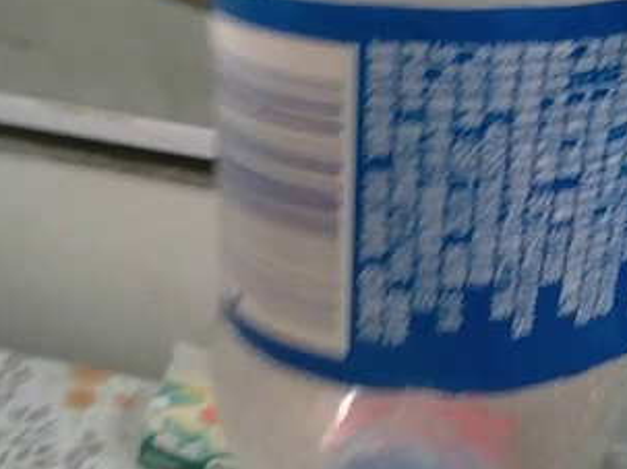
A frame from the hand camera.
**What's the camera's distance to pixel [195, 236] (mm)?**
836mm.

**dist pixel [514, 232] to pixel [27, 292] (mm)?**
877mm.

**what is distance of pixel [536, 333] to the camera
Give it in mm.**
84mm.

**How far back from the lens is pixel [27, 292] (mm)?**
888mm.

**Camera distance of pixel [514, 232] (mm)?**
77mm.

